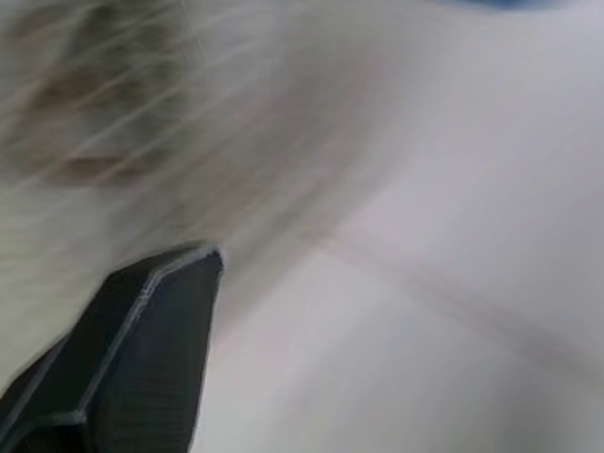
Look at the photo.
Operator: Depth-wise, which is further back, the point at [497, 367] or the point at [70, 388]? Format: JSON
Robot: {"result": "point at [497, 367]"}
Operator: Which one is closer to the lens, the point at [150, 373] or the point at [552, 398], in this image? Format: JSON
Robot: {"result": "point at [150, 373]"}
Operator: Pick the nearer of the point at [122, 312] and the point at [267, 225]. Format: JSON
Robot: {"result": "point at [122, 312]"}
Operator: Where along the depth axis is the point at [122, 323], counting from the camera in cm? Format: JSON
Robot: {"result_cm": 7.2}
Operator: distance from the point at [267, 225] to the point at [122, 312] in cm? Format: JSON
Robot: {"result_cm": 22.6}
